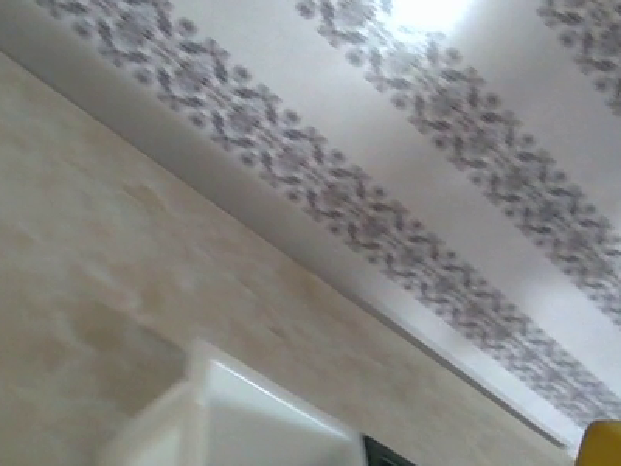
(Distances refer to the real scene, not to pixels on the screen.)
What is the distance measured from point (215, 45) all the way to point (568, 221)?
1.319 feet

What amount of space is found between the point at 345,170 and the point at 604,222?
0.940 ft

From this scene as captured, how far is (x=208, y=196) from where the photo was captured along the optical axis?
1.874 ft

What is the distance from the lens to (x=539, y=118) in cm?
56.8

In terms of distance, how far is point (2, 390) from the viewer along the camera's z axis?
283 millimetres

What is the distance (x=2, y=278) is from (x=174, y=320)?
12.3cm

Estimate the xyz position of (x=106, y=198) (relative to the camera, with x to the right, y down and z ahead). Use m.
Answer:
(-0.148, -0.025, 0.434)

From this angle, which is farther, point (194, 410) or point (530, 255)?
point (530, 255)

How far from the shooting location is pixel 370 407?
1.775ft

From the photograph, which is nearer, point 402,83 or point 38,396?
point 38,396

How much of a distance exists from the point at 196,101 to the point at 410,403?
35.0 cm

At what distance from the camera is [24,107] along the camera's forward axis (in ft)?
1.393

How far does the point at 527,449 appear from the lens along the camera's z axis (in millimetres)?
767

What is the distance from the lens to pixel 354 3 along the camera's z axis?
483mm

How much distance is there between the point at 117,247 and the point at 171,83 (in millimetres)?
168

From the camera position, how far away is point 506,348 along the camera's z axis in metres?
0.760

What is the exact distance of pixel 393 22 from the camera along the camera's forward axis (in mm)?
496

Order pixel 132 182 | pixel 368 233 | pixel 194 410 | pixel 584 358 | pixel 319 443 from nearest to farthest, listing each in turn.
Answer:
pixel 194 410
pixel 319 443
pixel 132 182
pixel 368 233
pixel 584 358

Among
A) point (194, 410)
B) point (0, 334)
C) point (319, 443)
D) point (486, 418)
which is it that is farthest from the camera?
point (486, 418)

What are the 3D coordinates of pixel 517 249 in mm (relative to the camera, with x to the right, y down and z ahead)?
(219, 17, 663)

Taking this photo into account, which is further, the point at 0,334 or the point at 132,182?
the point at 132,182

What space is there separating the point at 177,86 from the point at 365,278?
0.289 meters

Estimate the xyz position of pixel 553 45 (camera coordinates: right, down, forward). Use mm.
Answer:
(204, -158, 525)
